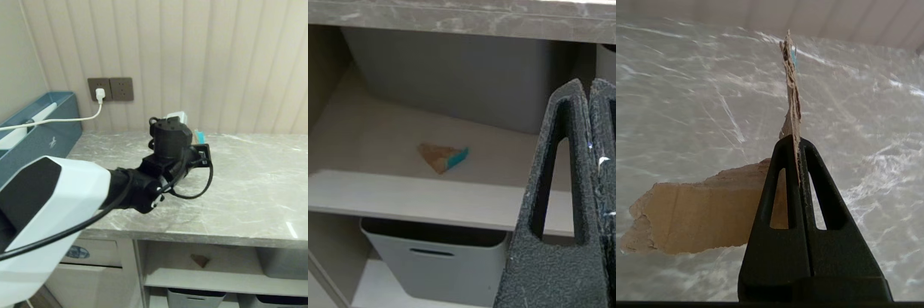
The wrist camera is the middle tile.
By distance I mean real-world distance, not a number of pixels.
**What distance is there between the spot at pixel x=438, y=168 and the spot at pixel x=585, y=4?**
Approx. 0.493 m

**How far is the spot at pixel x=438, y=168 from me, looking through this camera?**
Approx. 0.788 m

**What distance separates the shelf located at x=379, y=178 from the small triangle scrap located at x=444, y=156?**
Approx. 0.104 m

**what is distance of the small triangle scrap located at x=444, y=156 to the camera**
Approx. 0.802 m

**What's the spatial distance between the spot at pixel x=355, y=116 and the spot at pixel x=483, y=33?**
Approx. 0.557 m

